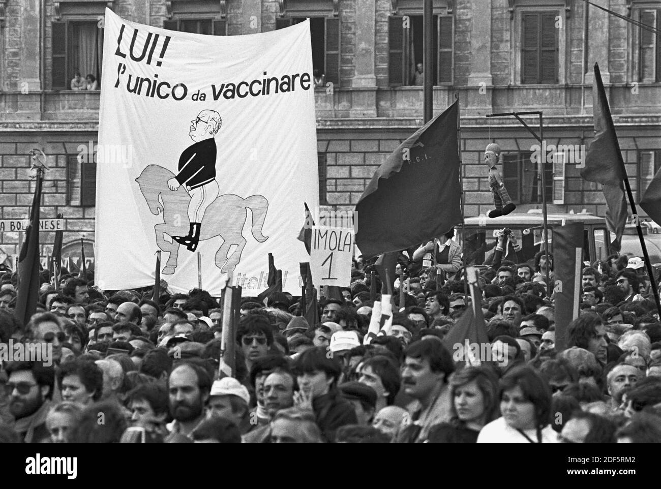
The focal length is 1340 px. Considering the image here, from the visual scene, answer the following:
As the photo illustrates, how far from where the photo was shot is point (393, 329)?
9.56m

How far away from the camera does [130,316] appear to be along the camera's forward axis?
11.7 metres

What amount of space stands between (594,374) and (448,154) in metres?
4.17

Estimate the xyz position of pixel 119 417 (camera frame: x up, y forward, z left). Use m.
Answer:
(-0.75, 5.82, 0.92)

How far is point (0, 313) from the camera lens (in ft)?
30.4

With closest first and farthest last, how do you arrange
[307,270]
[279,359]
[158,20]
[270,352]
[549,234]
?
[279,359] < [270,352] < [307,270] < [549,234] < [158,20]

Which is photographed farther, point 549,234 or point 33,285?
point 549,234

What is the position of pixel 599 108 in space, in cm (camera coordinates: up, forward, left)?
(107, 1052, -211)

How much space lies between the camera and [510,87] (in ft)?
103

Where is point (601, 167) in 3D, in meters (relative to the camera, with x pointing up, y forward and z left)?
(0.58, 10.22, -2.07)

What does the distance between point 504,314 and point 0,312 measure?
15.0ft

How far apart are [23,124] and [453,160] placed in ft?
73.3

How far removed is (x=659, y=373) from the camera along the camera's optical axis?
313 inches

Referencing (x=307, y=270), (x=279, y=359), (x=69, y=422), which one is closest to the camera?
(x=69, y=422)

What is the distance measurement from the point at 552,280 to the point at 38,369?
10.2 m

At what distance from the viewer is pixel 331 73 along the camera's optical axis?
3188cm

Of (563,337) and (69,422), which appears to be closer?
(69,422)

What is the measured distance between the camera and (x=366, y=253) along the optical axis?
36.3ft

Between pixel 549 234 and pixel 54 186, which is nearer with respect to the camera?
pixel 549 234

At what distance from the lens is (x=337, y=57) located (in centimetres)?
3188

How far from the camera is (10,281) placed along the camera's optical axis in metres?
17.6

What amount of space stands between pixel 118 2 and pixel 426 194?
2236 centimetres

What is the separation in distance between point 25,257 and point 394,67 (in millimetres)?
22156
